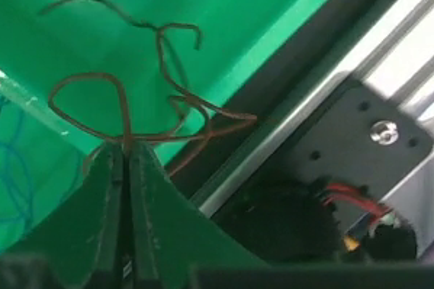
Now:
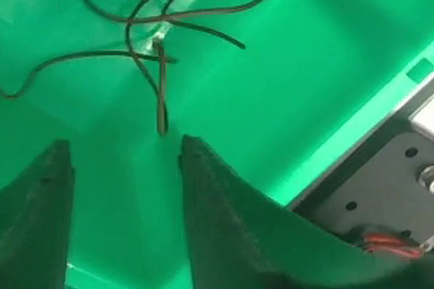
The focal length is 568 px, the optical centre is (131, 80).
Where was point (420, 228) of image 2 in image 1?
[376, 184]
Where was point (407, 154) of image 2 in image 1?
[359, 108]
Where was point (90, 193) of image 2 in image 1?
[94, 96]
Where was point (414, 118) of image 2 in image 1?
[367, 79]
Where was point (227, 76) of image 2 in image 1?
[208, 17]
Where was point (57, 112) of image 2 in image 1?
[73, 45]
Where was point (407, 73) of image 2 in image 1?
out of view
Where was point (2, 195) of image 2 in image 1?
on the gripper
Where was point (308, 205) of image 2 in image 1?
on the gripper
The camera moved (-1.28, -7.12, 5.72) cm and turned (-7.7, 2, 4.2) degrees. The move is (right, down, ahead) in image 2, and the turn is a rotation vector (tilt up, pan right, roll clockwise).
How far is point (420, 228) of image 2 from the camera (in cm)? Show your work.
In image 1: (376, 184)
Lens distortion: small
With the camera's turn undone = (376, 184) rotated by (7.7, -2, -4.2) degrees = (354, 89)
Disparity in y = 89 - 228 = -139 px
Pixels from centre = 89 - 80 = 9 px
Depth = (focal length × move down - pixels from centre × move ahead) / disparity = (568 × (-7.12) - 9 × 5.72) / (-139) = (-4044.16 - 51.48) / (-139) = -4095.64 / (-139) = 29.5 cm
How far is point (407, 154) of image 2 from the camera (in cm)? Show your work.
In image 1: (359, 108)
Lens distortion: small
With the camera's turn undone = (359, 108) rotated by (7.7, -2, -4.2) degrees = (336, 16)
Disparity in y = 16 - 154 = -138 px
Pixels from centre = 16 - 80 = -64 px
Depth = (focal length × move down - pixels from centre × move ahead) / disparity = (568 × (-7.12) - (-64) × 5.72) / (-138) = (-4044.16 - (-366.08)) / (-138) = -3678.08 / (-138) = 26.7 cm
